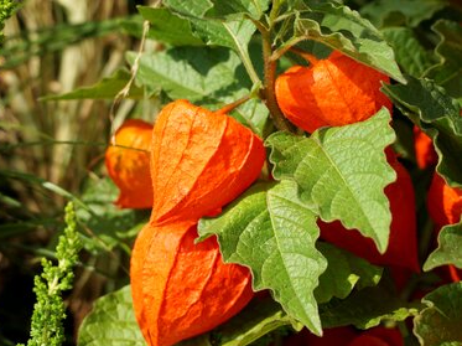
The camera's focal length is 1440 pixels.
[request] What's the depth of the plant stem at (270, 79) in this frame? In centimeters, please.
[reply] The plant stem at (270, 79) sits about 57.5 cm away.
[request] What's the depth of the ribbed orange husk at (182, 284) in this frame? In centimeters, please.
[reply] The ribbed orange husk at (182, 284) sits about 56.8 cm away.
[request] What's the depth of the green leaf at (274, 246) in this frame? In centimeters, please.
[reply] The green leaf at (274, 246) sits about 55.0 cm away.
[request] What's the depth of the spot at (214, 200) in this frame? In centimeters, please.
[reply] The spot at (214, 200) sits about 56.4 cm away.
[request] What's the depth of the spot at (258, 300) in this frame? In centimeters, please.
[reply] The spot at (258, 300) sits about 60.4 cm away.
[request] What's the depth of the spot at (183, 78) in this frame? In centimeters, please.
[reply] The spot at (183, 78) sits about 65.6 cm away.
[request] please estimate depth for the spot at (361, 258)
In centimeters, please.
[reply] Around 57.9 cm.
